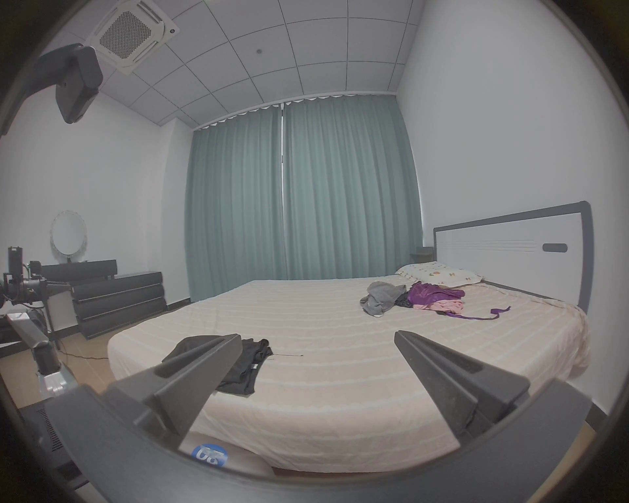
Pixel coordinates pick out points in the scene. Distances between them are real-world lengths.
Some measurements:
How far is the spot at (206, 241) from the spot at (206, 288)? Answer: Somewhere around 0.69 m.
I want to know how far the spot at (257, 151) is from the camera. Answer: The camera is 2.05 m from the spot at (257, 151).
Which is nearer to us in this shot, the spot at (423, 177) or the spot at (206, 241)? Answer: The spot at (423, 177) is closer to the camera.
The spot at (226, 285) nearer to the lens than the spot at (353, 325)? Reply YES or NO. Answer: NO
The spot at (206, 288) is how far from the camera? Answer: I'd say 2.20 m.
From the camera, how far is the spot at (215, 125)? Answer: Looks like 2.15 m.
